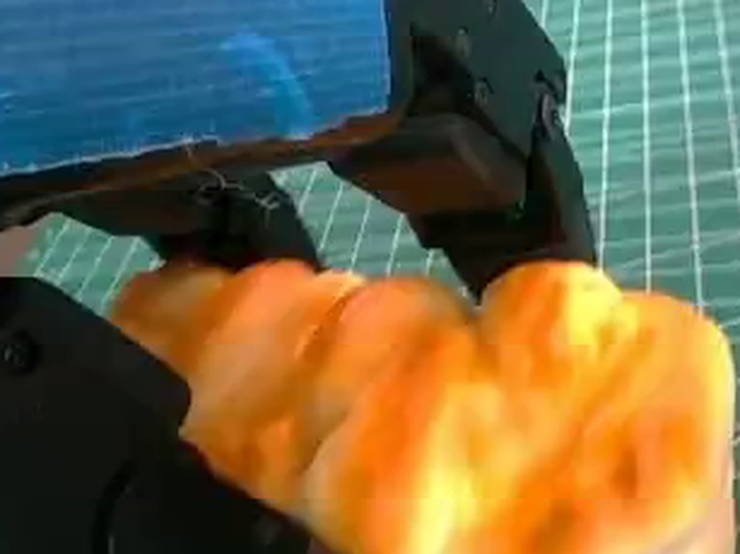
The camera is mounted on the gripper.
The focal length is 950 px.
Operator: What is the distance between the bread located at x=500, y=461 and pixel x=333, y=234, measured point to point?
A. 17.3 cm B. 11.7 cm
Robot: B
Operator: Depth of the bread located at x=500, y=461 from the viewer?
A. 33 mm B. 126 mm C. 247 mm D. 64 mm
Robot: B
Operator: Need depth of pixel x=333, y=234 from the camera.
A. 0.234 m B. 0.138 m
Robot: A
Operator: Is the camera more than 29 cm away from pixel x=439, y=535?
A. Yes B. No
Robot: B
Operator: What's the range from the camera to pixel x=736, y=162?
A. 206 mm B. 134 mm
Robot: A
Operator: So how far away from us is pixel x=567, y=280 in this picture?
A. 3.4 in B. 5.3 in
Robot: B
